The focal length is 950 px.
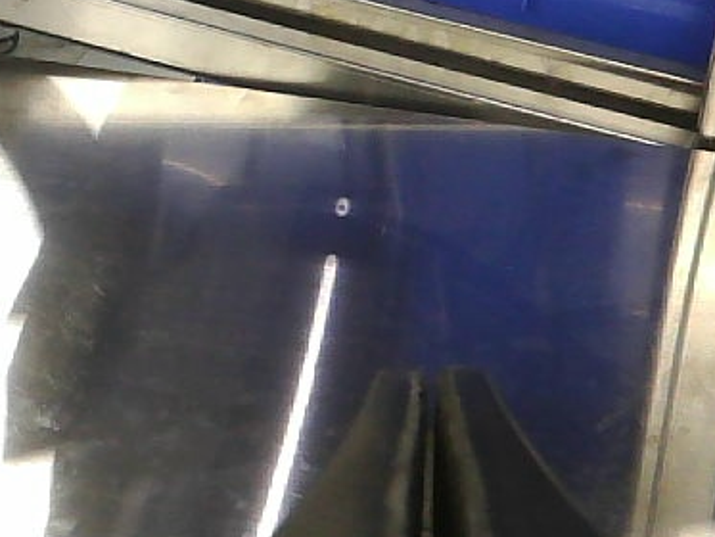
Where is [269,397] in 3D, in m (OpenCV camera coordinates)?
(-0.040, 0.059, 0.443)

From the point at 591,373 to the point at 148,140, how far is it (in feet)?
1.07

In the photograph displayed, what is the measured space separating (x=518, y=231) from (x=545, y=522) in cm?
46.1

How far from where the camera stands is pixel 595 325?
472mm

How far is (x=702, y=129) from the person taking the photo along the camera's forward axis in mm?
593

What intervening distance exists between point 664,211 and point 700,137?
0.09 m

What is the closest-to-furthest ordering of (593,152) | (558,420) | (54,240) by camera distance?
(558,420) → (54,240) → (593,152)

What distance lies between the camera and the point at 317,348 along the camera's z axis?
0.47m

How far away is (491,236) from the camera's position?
531 mm

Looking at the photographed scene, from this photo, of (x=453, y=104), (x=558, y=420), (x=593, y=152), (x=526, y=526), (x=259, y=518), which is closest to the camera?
(x=526, y=526)

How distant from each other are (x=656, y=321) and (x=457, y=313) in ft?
0.33

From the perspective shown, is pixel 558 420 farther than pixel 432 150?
No

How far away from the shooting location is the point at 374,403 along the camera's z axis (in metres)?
0.10

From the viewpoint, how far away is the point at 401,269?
511mm

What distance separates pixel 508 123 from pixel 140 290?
0.28m

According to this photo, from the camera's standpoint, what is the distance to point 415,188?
1.869ft

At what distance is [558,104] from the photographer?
2.082 feet

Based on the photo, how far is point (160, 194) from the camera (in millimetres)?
571

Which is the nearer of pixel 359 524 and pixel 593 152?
pixel 359 524

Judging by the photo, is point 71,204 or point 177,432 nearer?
point 177,432

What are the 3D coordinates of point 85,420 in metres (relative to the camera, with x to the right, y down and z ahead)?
(-0.119, 0.067, 0.436)

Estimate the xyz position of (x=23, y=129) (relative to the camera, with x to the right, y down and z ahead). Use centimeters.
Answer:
(-21.6, -9.1, 63.2)

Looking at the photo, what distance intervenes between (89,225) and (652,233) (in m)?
0.32
